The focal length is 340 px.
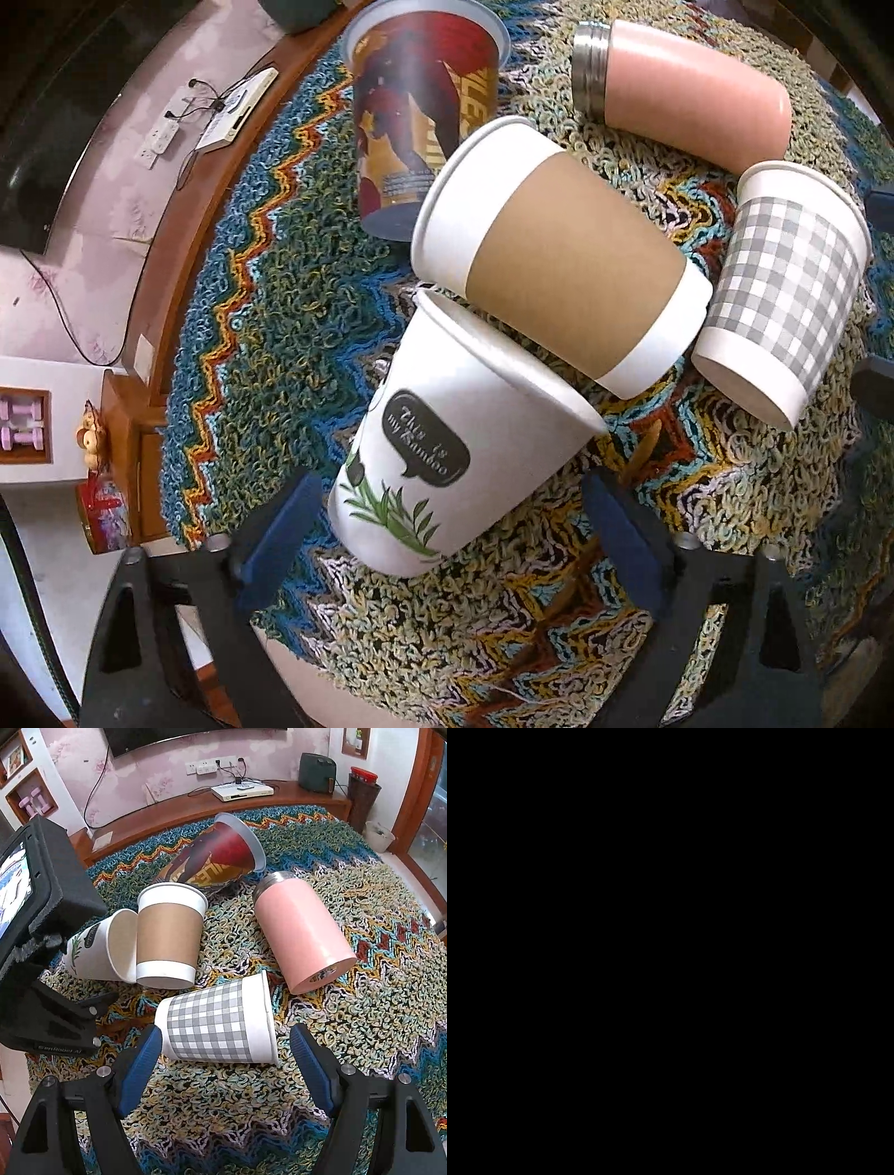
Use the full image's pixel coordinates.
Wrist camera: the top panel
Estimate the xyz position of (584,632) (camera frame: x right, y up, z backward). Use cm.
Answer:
(6.7, -12.8, -12.4)

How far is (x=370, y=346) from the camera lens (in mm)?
167

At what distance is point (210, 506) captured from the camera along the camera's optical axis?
203 millimetres

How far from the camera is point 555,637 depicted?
0.128 m

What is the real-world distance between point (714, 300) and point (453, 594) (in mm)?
173

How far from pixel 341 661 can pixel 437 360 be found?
0.224 meters

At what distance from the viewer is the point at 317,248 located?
0.604 feet

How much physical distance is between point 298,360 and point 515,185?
0.145 meters

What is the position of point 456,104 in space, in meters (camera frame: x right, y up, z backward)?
(0.003, 0.102, -0.101)

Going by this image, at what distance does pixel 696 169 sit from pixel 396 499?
20.1cm

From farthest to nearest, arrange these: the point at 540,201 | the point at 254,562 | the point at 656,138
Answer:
the point at 656,138 → the point at 540,201 → the point at 254,562

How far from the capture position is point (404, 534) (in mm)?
95

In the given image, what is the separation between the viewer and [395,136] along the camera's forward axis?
0.104 metres

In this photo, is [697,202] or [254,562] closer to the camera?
[254,562]

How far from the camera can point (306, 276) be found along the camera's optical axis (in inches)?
7.09

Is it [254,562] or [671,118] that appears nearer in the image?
[254,562]

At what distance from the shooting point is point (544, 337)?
10.1cm

